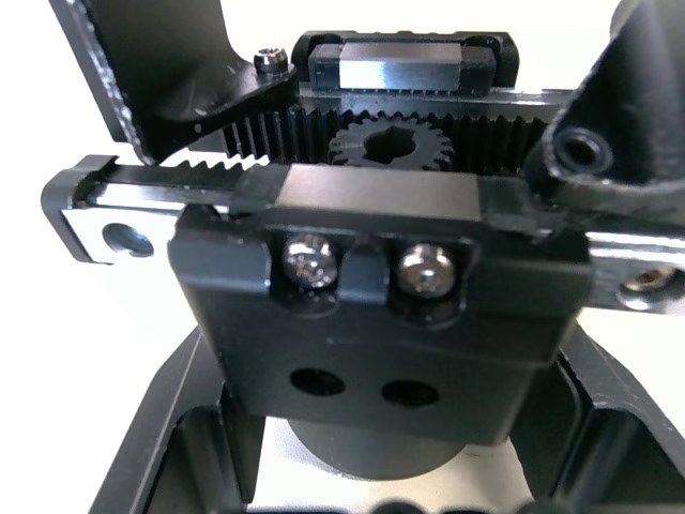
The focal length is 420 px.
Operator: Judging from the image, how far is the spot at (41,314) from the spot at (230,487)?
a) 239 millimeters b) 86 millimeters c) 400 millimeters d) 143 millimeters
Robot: b
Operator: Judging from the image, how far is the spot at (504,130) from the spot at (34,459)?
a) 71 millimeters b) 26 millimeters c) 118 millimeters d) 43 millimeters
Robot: c
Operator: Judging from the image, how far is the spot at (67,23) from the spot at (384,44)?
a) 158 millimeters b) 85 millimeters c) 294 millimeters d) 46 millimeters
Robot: d
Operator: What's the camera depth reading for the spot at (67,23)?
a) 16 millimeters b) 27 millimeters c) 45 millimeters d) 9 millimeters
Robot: c
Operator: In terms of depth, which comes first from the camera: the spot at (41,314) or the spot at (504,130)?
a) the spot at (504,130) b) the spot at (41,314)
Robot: a
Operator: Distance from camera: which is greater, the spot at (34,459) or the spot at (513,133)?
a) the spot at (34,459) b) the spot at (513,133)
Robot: a
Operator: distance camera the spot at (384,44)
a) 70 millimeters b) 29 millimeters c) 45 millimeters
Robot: a
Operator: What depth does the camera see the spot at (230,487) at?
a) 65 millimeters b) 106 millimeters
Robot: a
